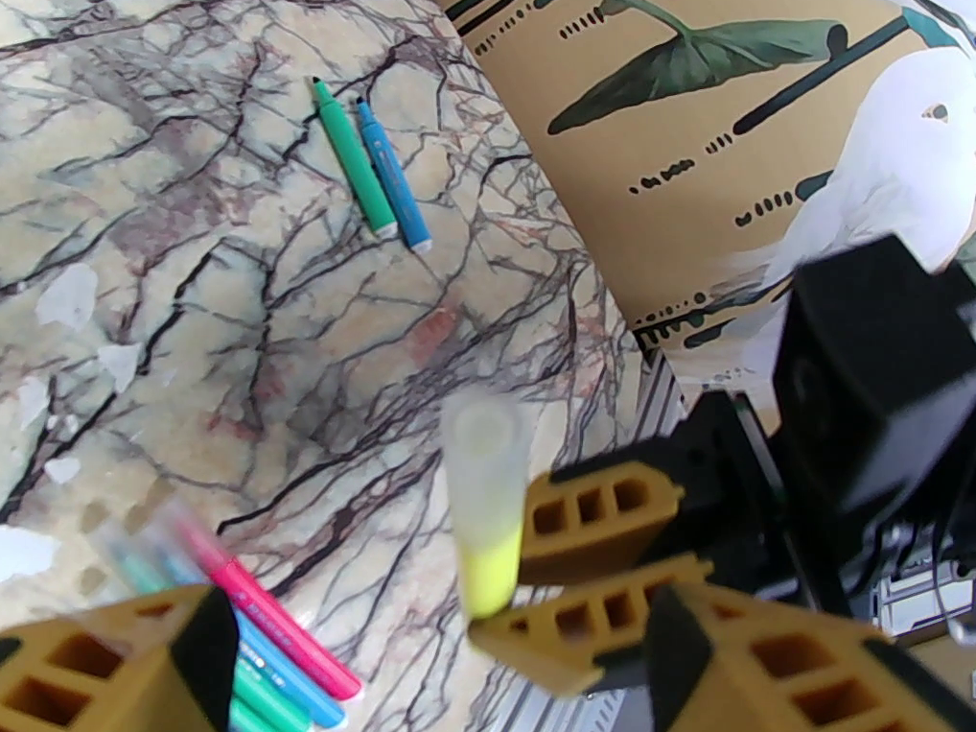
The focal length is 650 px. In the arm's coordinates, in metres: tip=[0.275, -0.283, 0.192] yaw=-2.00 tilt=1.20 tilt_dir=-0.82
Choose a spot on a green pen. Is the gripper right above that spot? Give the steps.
Green pen: pixel (246, 723)
Spot straight below the gripper: (87, 605)
Offset right in the picture ≈ 0.068 m
Offset up in the picture ≈ -0.041 m
Picture right, in the arm's axes = (cos(yaw), sin(yaw)) = (cos(-2.00), sin(-2.00)) = (-0.416, -0.909)
Picture up, in the arm's axes = (-sin(yaw), cos(yaw)) = (0.909, -0.416)
Move = offset right × picture right + offset up × picture up = 0.068 × (-0.416, -0.909) + (-0.041) × (0.909, -0.416) = (-0.066, -0.045) m
Goal = tip + move = (0.275, -0.283) + (-0.066, -0.045) = (0.209, -0.328) m
Distance to move = √((-0.066)² + (-0.045)²) = 0.080 m
Lined up (within 0.02 m)? 0.080 ≥ 0.02, so no
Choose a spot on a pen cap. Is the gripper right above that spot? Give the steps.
Pen cap: pixel (476, 464)
Spot straight below the gripper: (87, 605)
Offset right in the picture ≈ 0.012 m
Offset up in the picture ≈ 0.025 m
Picture right, in the arm's axes = (cos(yaw), sin(yaw)) = (cos(-2.00), sin(-2.00)) = (-0.416, -0.909)
Picture up, in the arm's axes = (-sin(yaw), cos(yaw)) = (0.909, -0.416)
Move = offset right × picture right + offset up × picture up = 0.012 × (-0.416, -0.909) + 0.025 × (0.909, -0.416) = (0.018, -0.021) m
Goal = tip + move = (0.275, -0.283) + (0.018, -0.021) = (0.293, -0.304) m
Distance to move = √(0.018² + (-0.021)²) = 0.028 m
Lined up (within 0.02 m)? 0.028 ≥ 0.02, so no
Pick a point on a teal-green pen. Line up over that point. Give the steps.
Teal-green pen: pixel (340, 133)
Spot straight below the gripper: (87, 605)
Offset right in the picture ≈ 0.095 m
Offset up in the picture ≈ 0.306 m
Picture right, in the arm's axes = (cos(yaw), sin(yaw)) = (cos(-2.00), sin(-2.00)) = (-0.416, -0.909)
Picture up, in the arm's axes = (-sin(yaw), cos(yaw)) = (0.909, -0.416)
Move = offset right × picture right + offset up × picture up = 0.095 × (-0.416, -0.909) + 0.306 × (0.909, -0.416) = (0.239, -0.214) m
Goal = tip + move = (0.275, -0.283) + (0.239, -0.214) = (0.514, -0.497) m
Distance to move = √(0.239² + (-0.214)²) = 0.321 m
Lined up before the move (within 0.02 m)? 0.321 ≥ 0.02, so no
